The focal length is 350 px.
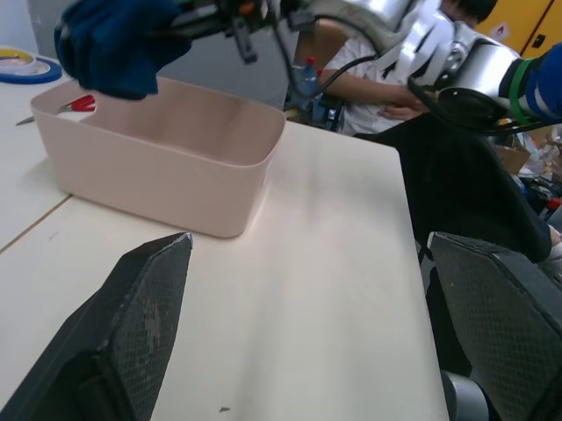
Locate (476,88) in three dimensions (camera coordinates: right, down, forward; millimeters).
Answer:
(185, -112, 328)

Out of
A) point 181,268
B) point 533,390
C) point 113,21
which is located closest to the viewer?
point 533,390

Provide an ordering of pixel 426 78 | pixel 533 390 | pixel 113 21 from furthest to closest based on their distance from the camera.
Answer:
pixel 426 78 → pixel 113 21 → pixel 533 390

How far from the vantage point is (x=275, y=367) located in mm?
267

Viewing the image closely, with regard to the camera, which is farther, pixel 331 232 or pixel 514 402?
pixel 331 232

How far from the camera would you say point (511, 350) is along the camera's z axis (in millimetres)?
66

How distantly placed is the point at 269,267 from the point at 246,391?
126 mm

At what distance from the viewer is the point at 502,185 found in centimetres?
82.0

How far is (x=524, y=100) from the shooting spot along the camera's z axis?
0.31m

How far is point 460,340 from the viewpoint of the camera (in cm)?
8.5

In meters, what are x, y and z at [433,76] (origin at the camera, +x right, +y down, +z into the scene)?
(0.150, -0.128, 0.342)

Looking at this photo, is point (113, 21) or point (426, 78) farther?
point (426, 78)

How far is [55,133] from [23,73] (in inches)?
16.53

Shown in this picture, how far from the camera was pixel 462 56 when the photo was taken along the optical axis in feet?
1.08

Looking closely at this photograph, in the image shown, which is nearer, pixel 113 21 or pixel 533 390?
pixel 533 390

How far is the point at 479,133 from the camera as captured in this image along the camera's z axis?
368 millimetres

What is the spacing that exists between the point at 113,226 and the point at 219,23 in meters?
0.22

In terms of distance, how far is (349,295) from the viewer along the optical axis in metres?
0.34

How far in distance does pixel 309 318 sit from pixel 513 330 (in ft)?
0.84

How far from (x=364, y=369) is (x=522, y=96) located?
0.28 meters

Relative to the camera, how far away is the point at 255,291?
324 millimetres

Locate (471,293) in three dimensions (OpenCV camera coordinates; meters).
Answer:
(0.044, 0.020, 0.080)

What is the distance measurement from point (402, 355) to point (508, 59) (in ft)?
0.95
